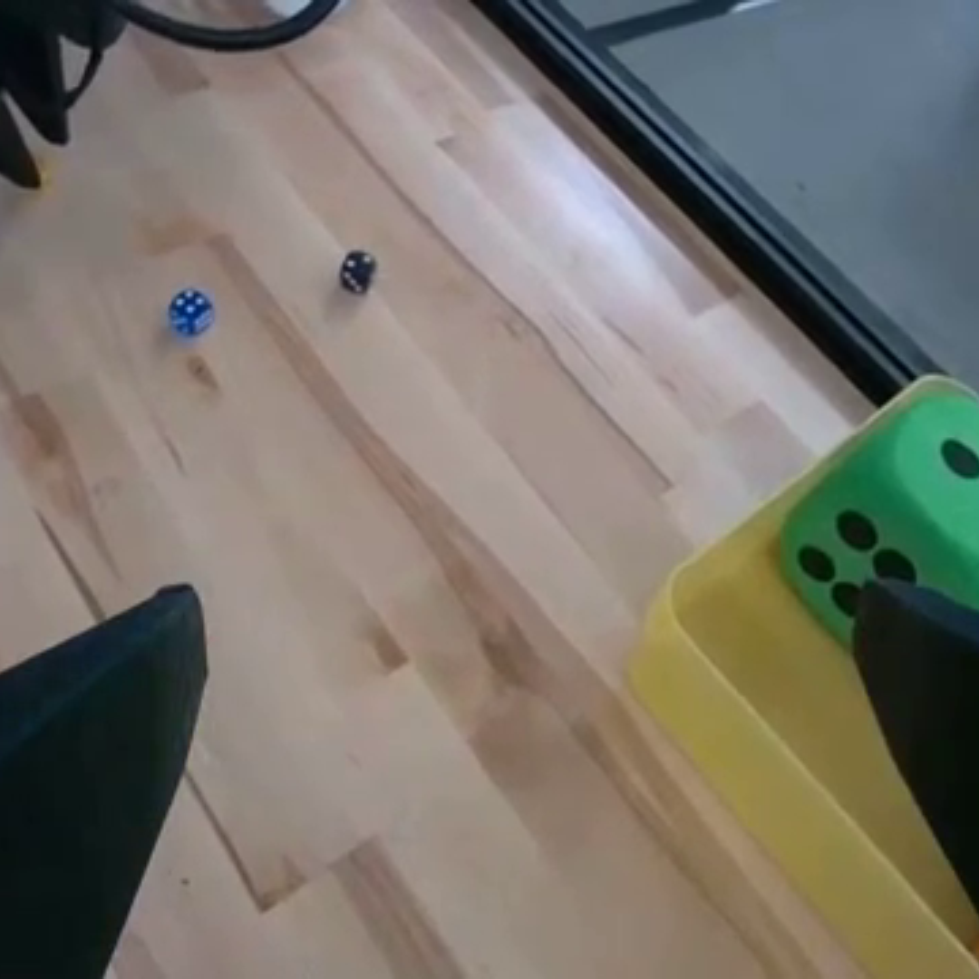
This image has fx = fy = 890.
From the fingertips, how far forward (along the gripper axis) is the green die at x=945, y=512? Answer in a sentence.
Along the tool axis, the green die at x=945, y=512 sits beyond the tool tip by 192 mm.
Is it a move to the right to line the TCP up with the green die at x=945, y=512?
yes
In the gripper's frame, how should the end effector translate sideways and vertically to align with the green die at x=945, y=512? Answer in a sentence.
In the tool frame, pointing the fingers straight at the green die at x=945, y=512 calls for a shift of 155 mm to the right and 62 mm down.
